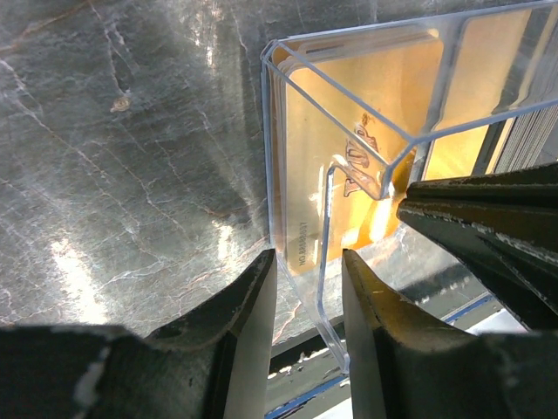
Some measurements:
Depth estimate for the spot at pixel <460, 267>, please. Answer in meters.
0.293 meters
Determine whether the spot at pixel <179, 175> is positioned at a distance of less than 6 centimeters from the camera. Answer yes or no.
no
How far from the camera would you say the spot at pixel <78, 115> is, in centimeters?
10.1 centimeters
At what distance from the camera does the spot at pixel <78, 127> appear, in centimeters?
10.3 centimeters
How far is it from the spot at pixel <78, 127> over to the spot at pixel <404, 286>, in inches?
9.0 inches
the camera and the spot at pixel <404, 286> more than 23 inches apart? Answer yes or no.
no
